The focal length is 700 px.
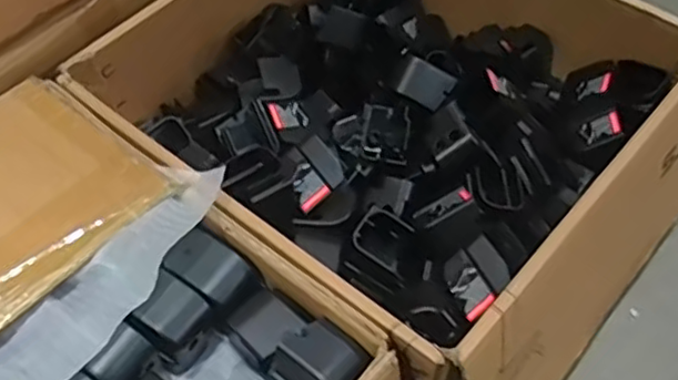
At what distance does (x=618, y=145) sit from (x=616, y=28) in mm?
165

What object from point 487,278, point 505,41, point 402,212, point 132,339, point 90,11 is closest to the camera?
point 132,339

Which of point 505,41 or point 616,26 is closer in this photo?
point 616,26

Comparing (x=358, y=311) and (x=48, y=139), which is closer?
(x=358, y=311)

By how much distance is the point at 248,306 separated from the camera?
0.65 m

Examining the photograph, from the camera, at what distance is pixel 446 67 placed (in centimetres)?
101.9

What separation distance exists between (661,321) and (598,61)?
0.36 metres

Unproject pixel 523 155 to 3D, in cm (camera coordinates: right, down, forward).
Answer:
(22.4, -4.2, 86.7)

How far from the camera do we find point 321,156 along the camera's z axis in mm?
777

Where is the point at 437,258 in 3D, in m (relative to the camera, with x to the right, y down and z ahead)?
(0.105, 0.074, 0.754)

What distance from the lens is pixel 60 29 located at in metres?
0.88

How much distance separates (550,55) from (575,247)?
385mm

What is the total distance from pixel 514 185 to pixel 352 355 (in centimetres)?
32.1

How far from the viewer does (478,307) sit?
69.7 centimetres

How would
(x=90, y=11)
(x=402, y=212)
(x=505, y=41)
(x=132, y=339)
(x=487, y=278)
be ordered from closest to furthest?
(x=132, y=339), (x=487, y=278), (x=402, y=212), (x=90, y=11), (x=505, y=41)

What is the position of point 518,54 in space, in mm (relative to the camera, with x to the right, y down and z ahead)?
(241, -182, 960)

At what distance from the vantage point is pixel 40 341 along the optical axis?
60.4cm

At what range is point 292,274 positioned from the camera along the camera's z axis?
0.65m

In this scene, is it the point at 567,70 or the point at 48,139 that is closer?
the point at 48,139

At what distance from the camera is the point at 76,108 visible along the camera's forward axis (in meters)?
0.78

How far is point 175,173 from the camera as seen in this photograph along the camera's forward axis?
2.365 feet

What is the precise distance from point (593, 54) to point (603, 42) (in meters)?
0.03

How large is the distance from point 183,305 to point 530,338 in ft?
1.11
